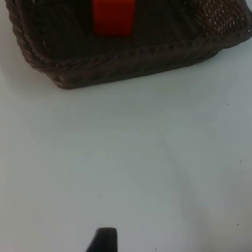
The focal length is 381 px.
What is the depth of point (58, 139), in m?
0.446
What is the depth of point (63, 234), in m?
0.392
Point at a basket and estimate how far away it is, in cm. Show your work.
Position in the image: (139, 57)
Edge pixels: (17, 40), (245, 40)
Size in the image = 245 − 17 = 228 px
Real size ≈ 27.3 cm
Distance from the camera = focal length × real size ÷ size in the image = 381 × 27.3 ÷ 228 = 45.6 cm
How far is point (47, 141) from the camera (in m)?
0.442
